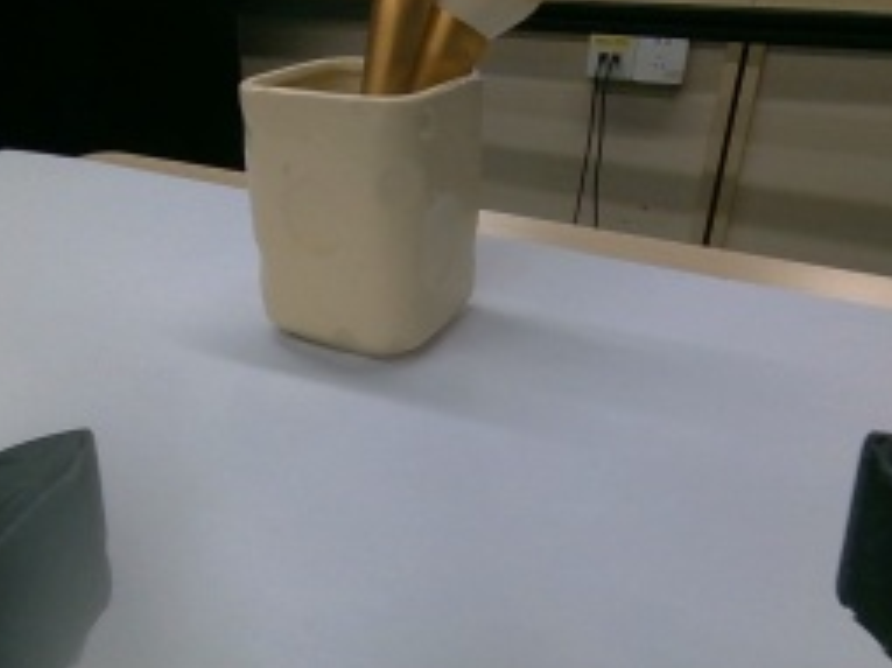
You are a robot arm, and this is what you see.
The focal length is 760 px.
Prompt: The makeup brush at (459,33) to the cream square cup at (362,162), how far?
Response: They're about 71 mm apart.

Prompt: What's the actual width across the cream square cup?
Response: roughly 96 mm

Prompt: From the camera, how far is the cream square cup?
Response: It's 280 mm away.

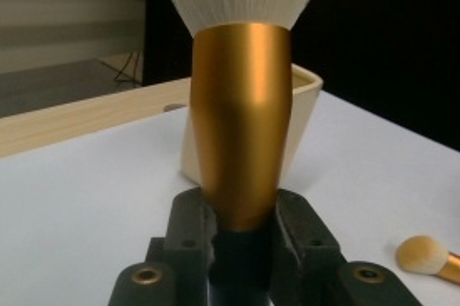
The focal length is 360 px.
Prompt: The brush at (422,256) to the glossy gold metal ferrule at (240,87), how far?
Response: They're about 280 mm apart.

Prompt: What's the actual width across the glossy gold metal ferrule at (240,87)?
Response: roughly 20 mm

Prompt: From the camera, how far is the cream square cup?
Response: It's 270 mm away.

